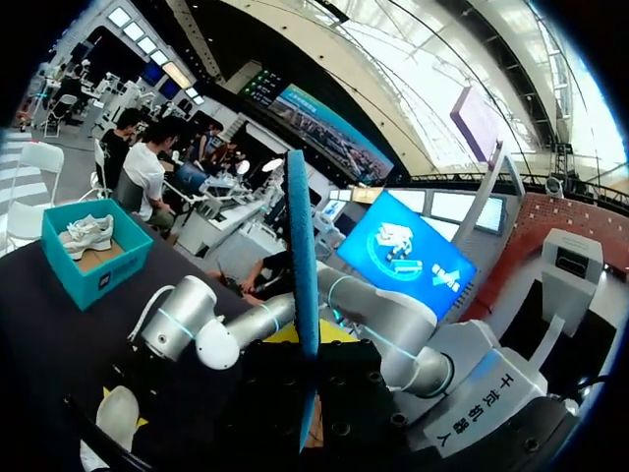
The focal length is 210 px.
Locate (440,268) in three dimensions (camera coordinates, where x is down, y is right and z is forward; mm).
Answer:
(222, 1012, 1410)

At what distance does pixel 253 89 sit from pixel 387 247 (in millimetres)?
6505

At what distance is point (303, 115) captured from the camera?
5508 millimetres

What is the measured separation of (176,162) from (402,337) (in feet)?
8.948

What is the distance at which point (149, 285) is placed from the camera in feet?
1.908

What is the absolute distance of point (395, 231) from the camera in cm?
153.7

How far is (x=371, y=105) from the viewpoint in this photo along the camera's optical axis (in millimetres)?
4554

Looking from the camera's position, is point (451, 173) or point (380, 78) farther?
point (451, 173)

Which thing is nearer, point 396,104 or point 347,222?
point 396,104

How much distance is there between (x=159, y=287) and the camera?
0.617m

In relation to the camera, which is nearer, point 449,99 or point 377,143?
point 449,99

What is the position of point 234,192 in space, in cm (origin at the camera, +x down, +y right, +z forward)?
(-112.6, -181.3, 449.5)

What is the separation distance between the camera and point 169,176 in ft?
5.702

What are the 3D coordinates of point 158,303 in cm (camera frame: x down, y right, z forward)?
(21.7, -53.5, 55.3)

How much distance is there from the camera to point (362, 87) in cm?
420.3

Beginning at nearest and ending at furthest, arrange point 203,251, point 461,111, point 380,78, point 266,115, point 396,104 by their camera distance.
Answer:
point 461,111
point 203,251
point 380,78
point 396,104
point 266,115

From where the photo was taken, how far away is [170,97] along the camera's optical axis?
4405 millimetres

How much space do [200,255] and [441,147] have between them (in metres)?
5.684

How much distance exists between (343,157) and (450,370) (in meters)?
6.345

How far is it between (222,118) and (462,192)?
23.083 feet

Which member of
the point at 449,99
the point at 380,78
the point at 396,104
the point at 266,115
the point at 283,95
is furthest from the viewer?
the point at 266,115

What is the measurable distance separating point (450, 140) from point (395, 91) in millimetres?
1763

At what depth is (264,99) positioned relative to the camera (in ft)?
17.363
